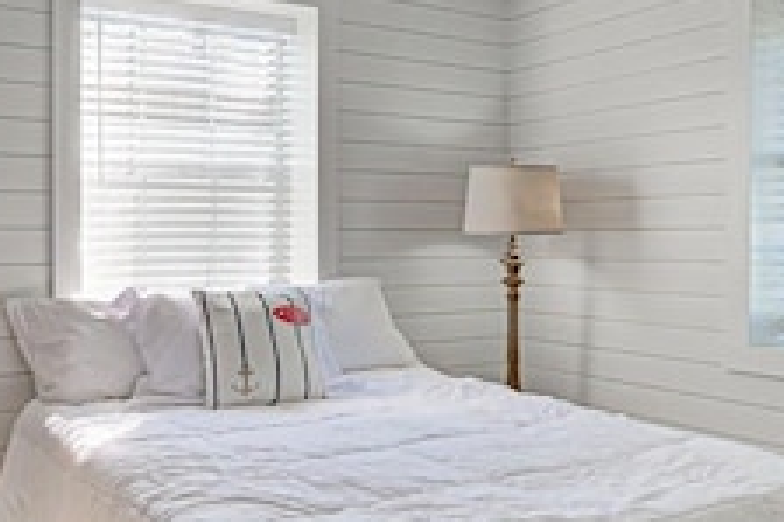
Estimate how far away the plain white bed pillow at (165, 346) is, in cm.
298.0
